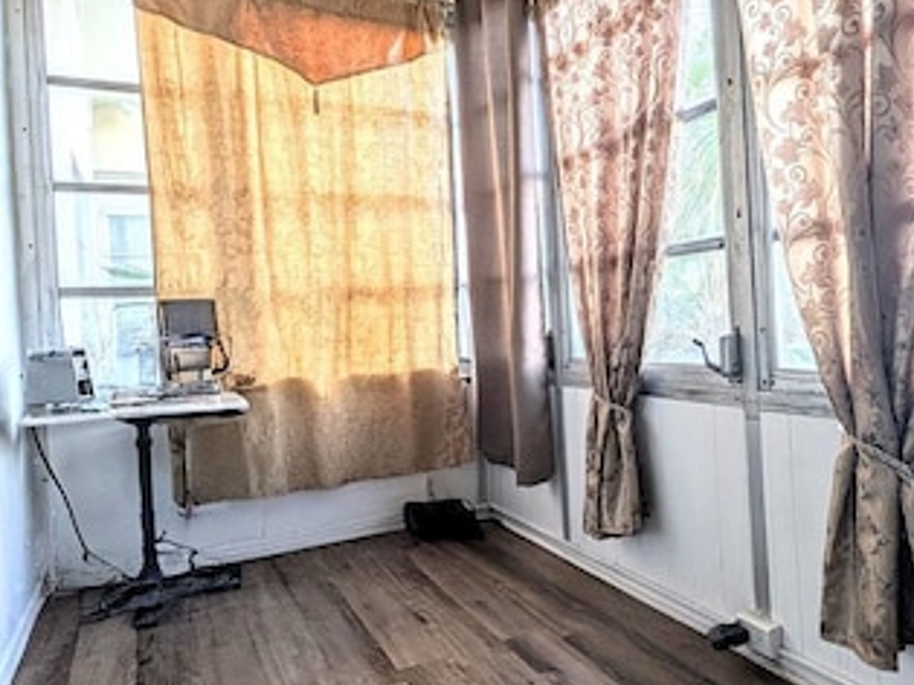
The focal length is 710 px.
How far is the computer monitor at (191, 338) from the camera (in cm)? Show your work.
Edges: (191, 298), (191, 389)
Physical span ≈ 37.1 cm
Span in the image = 389 - 298 = 91 px
Distance from the camera = focal length * physical span / span in the image = 710 * 37.1 / 91 = 289.5 cm
